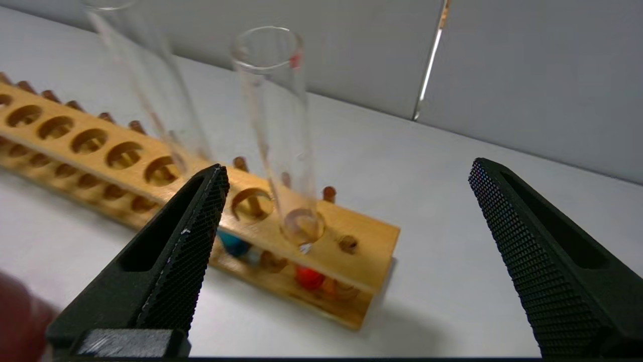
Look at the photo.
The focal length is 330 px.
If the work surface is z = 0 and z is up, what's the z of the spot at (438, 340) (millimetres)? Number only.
0
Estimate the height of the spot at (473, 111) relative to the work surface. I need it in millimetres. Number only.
32
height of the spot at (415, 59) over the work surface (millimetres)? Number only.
69
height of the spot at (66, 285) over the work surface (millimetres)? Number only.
0
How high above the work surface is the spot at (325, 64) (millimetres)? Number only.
41
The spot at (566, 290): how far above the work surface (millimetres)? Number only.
156
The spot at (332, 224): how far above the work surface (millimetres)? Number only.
88
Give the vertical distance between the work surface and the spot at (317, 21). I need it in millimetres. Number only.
84
